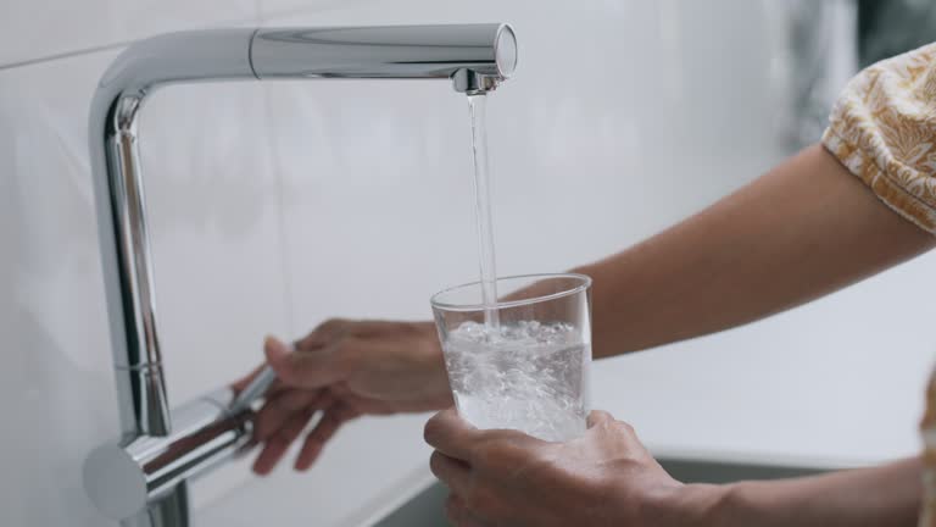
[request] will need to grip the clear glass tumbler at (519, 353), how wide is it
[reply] approx. 7.7 centimeters
